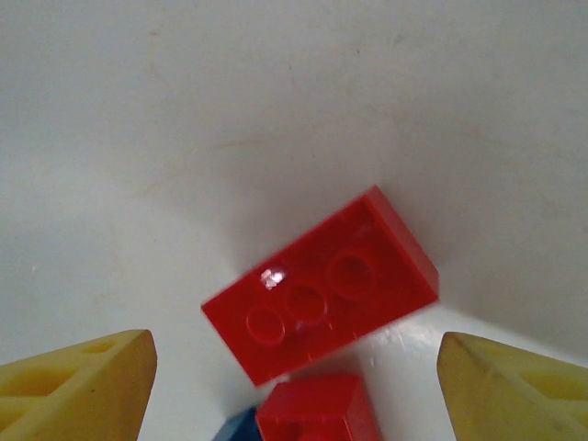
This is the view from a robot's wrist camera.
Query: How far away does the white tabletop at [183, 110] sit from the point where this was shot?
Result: 12.6 centimeters
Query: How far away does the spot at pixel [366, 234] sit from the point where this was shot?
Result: 8.9 centimeters
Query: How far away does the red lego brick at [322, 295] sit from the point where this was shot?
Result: 9.9 centimeters
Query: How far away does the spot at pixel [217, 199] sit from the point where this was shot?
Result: 12.9 centimeters
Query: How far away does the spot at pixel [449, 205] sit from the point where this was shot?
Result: 10.1 centimeters
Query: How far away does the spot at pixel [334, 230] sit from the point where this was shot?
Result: 9.2 centimeters
